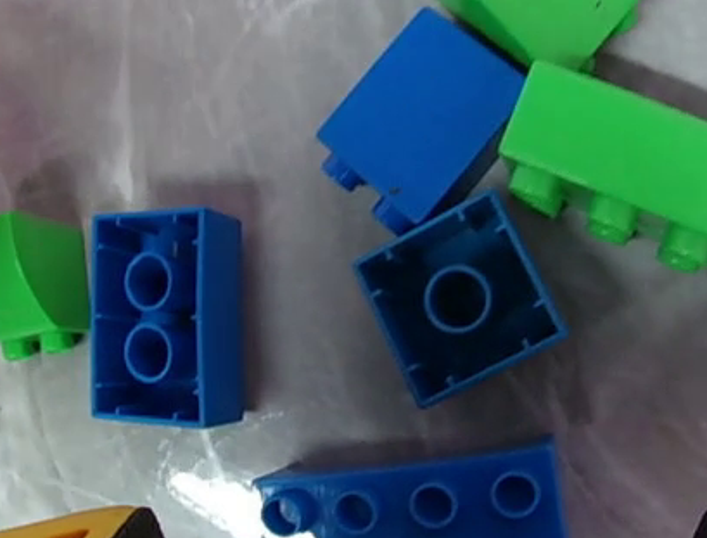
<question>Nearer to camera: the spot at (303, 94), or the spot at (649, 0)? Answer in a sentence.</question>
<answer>It's the spot at (649, 0).</answer>
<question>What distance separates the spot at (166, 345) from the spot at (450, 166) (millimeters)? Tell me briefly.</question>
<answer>Straight line: 77 mm.</answer>
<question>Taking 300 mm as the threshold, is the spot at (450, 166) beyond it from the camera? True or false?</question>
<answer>false</answer>
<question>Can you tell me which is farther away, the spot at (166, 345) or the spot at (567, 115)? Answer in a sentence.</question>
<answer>The spot at (166, 345) is more distant.</answer>
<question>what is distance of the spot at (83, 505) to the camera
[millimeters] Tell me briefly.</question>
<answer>Roughly 187 mm from the viewpoint.</answer>
